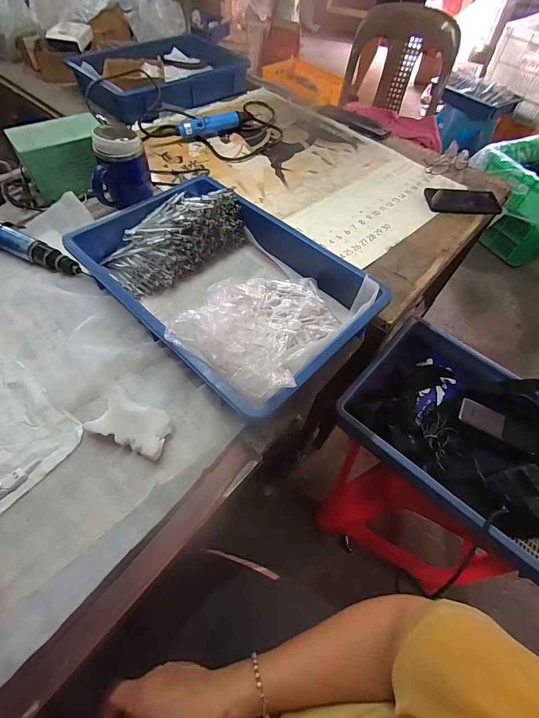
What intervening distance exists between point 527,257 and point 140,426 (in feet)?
5.601

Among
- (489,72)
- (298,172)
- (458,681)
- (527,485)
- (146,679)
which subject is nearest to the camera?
(458,681)

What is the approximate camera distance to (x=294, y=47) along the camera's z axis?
6.657ft

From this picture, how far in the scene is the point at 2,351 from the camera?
1.555 feet

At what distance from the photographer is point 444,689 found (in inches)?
8.10

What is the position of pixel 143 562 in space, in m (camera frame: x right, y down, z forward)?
(-0.130, 0.209, 0.341)

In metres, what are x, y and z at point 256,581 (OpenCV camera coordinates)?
(-0.017, 0.285, 0.427)

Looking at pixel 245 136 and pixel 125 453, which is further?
pixel 245 136

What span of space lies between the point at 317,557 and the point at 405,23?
5.766 feet

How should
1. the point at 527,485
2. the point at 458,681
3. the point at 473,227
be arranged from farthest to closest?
the point at 473,227 > the point at 527,485 > the point at 458,681

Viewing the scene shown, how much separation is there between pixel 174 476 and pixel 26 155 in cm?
60.8

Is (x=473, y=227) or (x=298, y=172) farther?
(x=298, y=172)

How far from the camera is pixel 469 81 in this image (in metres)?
1.619

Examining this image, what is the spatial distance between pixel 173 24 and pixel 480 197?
1.033 meters

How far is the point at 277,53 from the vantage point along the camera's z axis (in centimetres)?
204.6

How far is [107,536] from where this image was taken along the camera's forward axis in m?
0.348

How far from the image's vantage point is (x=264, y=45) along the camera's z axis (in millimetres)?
2033

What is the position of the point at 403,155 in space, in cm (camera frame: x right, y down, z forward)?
(33.1, -50.4, 82.6)

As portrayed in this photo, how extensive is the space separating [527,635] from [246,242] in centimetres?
112.6

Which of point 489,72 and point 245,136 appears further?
point 489,72

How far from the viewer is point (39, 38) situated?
2.892 ft

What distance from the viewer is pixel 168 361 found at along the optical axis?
1.568 feet

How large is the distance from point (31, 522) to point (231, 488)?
0.709 ft
